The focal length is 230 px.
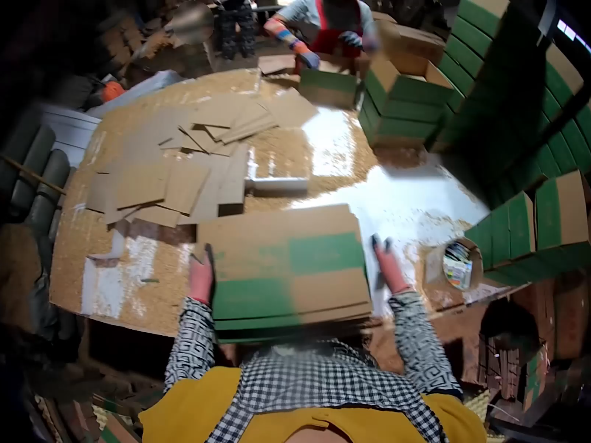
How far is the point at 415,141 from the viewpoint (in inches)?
34.73

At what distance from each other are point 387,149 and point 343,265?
0.563 m

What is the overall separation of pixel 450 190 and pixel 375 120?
435mm

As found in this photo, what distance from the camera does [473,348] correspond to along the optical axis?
105.2 cm

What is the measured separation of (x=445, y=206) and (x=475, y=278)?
1.070 feet

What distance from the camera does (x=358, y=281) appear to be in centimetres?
54.7

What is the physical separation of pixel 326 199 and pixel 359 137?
0.331 meters

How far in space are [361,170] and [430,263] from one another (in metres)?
0.407

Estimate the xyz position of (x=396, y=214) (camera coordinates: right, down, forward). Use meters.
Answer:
(0.355, -0.027, 0.741)

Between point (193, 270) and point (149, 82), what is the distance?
83.93 inches

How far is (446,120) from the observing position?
2.212ft

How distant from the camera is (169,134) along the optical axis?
2.544 feet

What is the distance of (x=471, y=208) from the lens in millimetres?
765

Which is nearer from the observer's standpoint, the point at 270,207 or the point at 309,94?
the point at 270,207

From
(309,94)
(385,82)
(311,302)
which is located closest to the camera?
(311,302)

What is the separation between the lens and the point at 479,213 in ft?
2.512

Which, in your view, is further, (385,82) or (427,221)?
(427,221)

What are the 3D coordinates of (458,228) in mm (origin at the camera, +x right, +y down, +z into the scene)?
(650, 23, 731)

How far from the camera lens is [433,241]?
0.710 m

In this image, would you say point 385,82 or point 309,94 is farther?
point 309,94

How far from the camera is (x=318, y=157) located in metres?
0.830

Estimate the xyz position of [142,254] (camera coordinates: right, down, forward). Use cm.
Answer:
(-56.6, 11.9, 69.1)

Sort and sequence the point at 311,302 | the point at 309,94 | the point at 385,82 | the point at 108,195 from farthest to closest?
1. the point at 309,94
2. the point at 108,195
3. the point at 385,82
4. the point at 311,302
